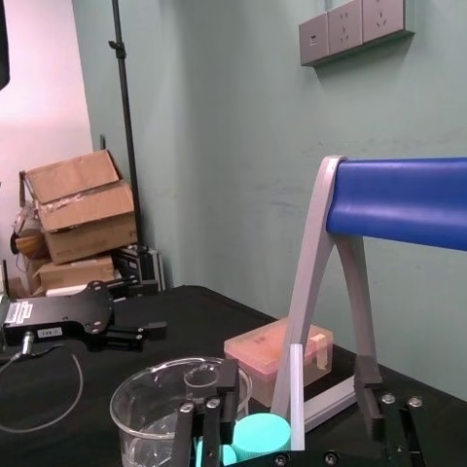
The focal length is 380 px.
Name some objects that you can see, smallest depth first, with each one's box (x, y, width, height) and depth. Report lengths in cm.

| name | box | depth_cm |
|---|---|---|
| turquoise bottle cap | [232, 413, 59, 48] | 20.8 |
| clear glass beaker | [110, 357, 142, 110] | 28.5 |
| clear plastic box | [224, 318, 109, 89] | 45.1 |
| cardboard box | [34, 256, 81, 35] | 160.6 |
| cardboard box | [23, 150, 114, 115] | 166.0 |

